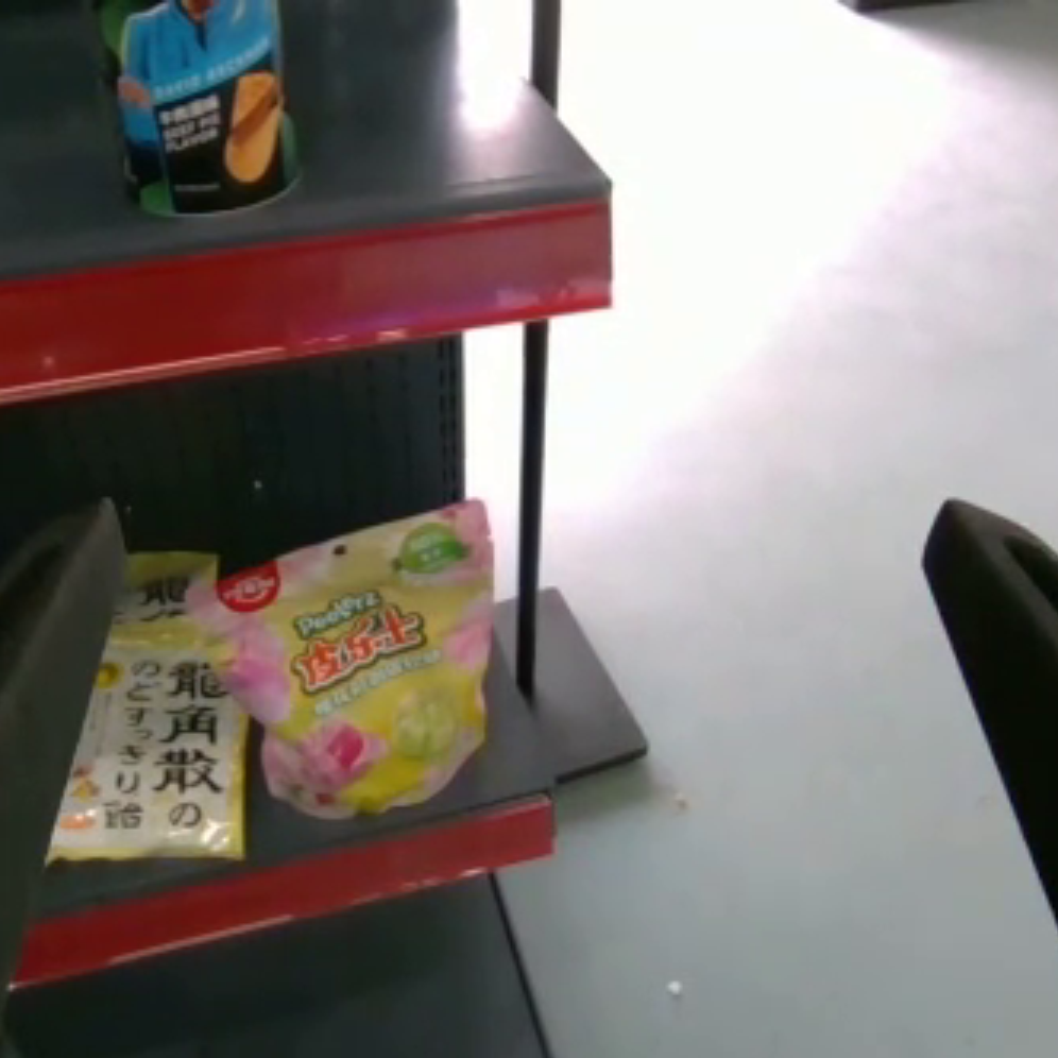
Does the yellow packet at (x=348, y=626) measure less than 30 cm from side to side?
Yep.
Camera distance of the yellow packet at (x=348, y=626) in centimeters? Round it. Leave out the unit.
62
